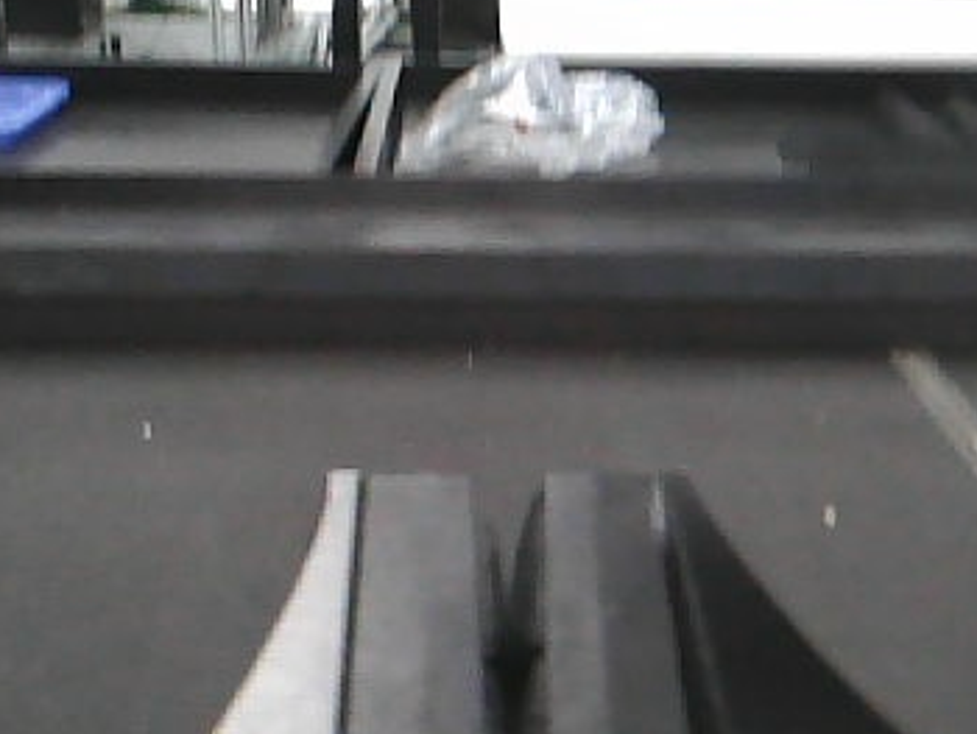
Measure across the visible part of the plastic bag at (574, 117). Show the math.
Physical size ≈ 28.7 cm
Endpoints: (427, 112), (661, 121)
Size in pixels = √((661 - 427)² + (121 - 112)²) = 234 px
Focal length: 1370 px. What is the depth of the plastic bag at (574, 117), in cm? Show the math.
Depth = focal length · physical size / size in pixels = 1370 · 28.7 / 234 = 168.0 cm
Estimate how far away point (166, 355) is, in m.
0.923
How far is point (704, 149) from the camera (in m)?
1.724
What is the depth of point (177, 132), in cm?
175.3
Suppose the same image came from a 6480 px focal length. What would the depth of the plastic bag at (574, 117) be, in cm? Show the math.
Depth = focal length · physical size / size in pixels = 6480 · 28.7 / 234 = 794.8 cm
